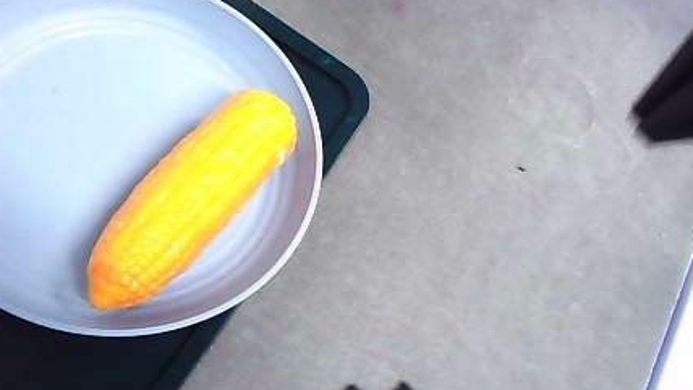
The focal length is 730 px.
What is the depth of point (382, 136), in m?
0.453
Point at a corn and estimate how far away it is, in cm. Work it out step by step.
Position in the image: (201, 185)
Opposite edges: (93, 303), (278, 98)
Span in pixels = sqrt((278 - 93)^2 + (303 - 98)^2) = 276 px
True span ≈ 13.9 cm
Depth = focal length * true span / span in pixels = 730 * 13.9 / 276 = 36.8 cm
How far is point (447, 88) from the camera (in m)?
0.480
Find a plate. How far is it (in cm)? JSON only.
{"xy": [51, 96], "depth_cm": 39.4}
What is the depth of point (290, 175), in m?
0.396
